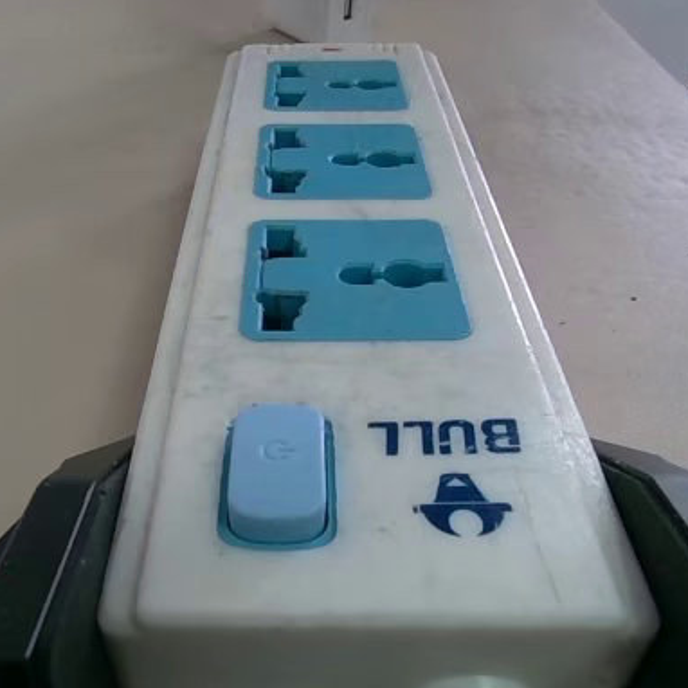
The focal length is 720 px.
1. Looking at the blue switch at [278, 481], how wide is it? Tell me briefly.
About 0.5 in across.
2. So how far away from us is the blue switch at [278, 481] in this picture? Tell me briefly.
Roughly 3.1 in from the viewpoint.
